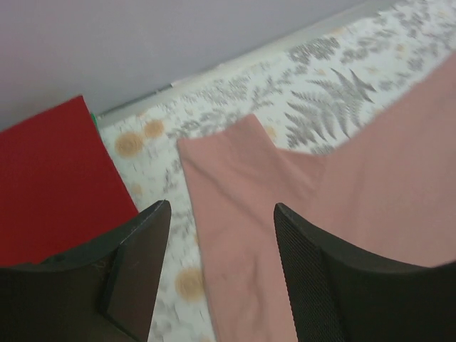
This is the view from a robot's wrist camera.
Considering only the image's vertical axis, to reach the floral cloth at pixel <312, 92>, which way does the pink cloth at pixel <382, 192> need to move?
up
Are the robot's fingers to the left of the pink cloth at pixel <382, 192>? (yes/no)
yes
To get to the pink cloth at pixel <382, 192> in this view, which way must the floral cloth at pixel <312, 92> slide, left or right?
right
